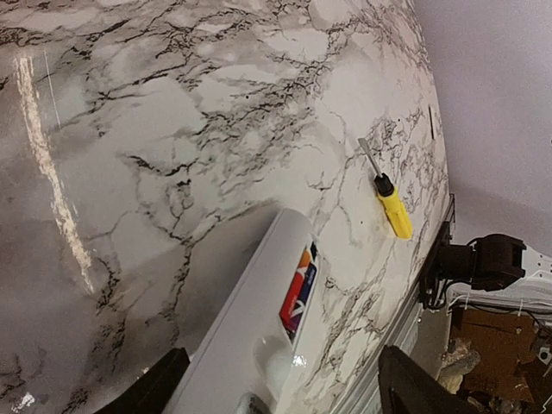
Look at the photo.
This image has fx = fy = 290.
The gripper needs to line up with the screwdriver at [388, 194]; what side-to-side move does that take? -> 0.095 meters right
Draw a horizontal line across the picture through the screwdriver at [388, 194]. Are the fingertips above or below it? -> below
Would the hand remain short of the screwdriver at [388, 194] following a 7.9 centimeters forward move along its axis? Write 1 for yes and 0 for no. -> 1
